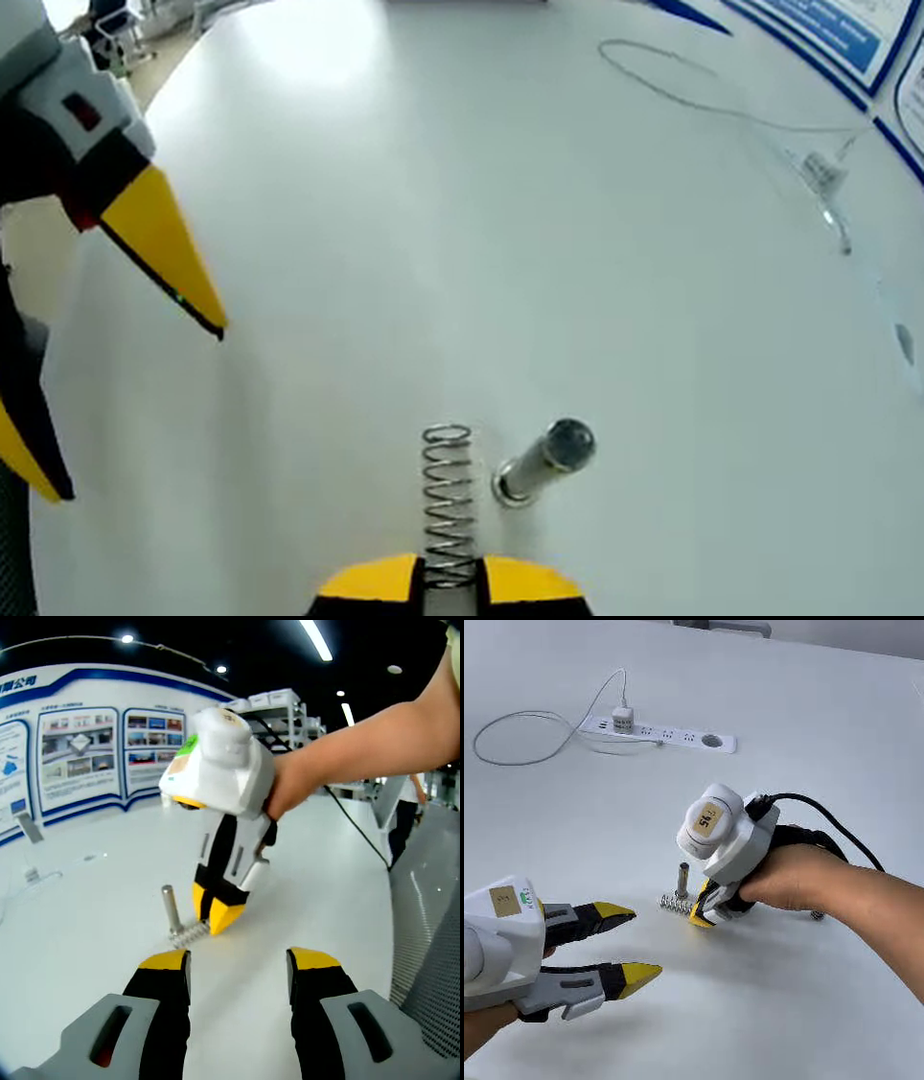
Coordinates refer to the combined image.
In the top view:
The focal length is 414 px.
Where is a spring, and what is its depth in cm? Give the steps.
Location: (446, 498)
Endpoints: (424, 506), (473, 505)
Size in pixels = sqrt((473 - 424)^2 + (506 - 505)^2) = 49 px
Real size ≈ 1.6 cm
Depth = focal length * real size / size in pixels = 414 * 1.6 / 49 = 13.5 cm
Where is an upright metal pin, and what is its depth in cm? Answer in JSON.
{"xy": [540, 460], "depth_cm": 8.6}
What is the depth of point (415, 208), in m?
0.183
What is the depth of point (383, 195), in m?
0.187
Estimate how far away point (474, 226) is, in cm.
18.0
